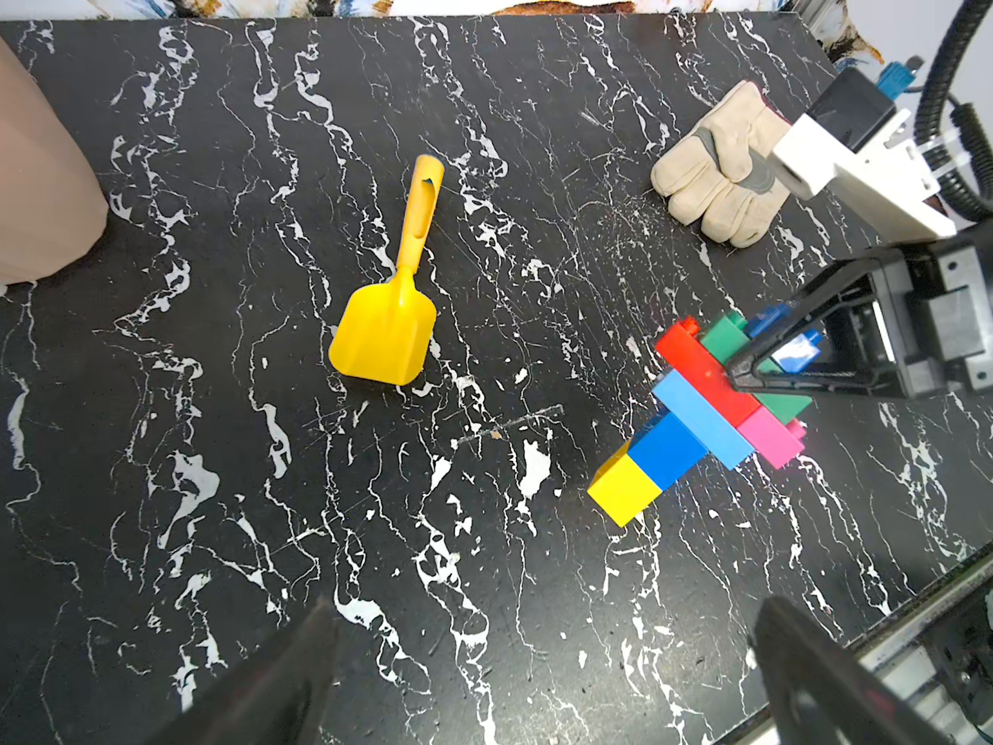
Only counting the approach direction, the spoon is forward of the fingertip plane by 25.1 centimetres.
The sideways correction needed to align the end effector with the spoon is 12.5 centimetres to the left.
